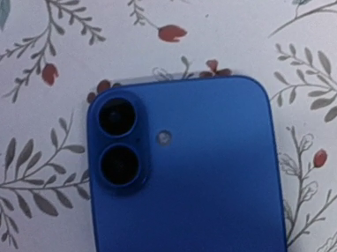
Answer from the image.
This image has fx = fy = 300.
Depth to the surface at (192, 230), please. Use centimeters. The surface at (192, 230) sits about 10.5cm away.
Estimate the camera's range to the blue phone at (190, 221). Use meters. The blue phone at (190, 221) sits about 0.105m away.
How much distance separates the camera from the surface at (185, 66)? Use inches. The surface at (185, 66) sits about 4.8in away.
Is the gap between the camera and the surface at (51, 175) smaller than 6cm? No
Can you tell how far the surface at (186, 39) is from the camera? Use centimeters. Around 12.5cm.
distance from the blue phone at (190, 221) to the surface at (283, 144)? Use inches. About 1.9in.
